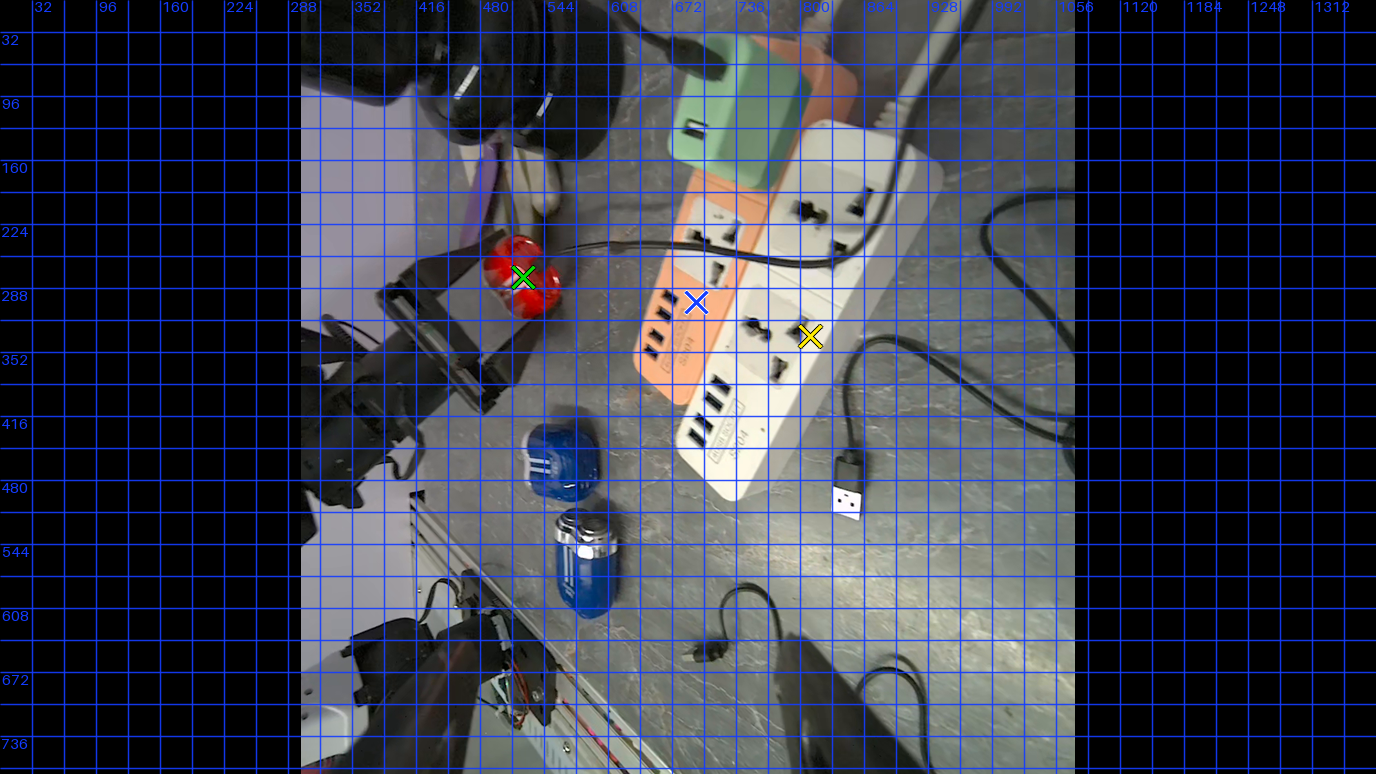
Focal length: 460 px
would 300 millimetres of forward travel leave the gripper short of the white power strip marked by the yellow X Nope
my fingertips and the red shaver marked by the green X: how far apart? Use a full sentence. The gap between the jaw tips and the red shaver marked by the green X is about 283 millimetres.
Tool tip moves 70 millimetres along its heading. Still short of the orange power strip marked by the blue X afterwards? Yep
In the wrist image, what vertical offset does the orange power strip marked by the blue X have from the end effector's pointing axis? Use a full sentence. In the eye-in-hand camera, the up/down gap between the gripper's aim and the orange power strip marked by the blue X is 25 millimetres up.
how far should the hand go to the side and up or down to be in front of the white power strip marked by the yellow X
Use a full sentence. In the wrist camera view, aligning the jaws with the white power strip marked by the yellow X takes a move of 77 millimetres right and 24 millimetres up.
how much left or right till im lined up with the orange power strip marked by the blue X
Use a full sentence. The horizontal offset in the image from the tool tip to the orange power strip marked by the blue X is 36 millimetres right.
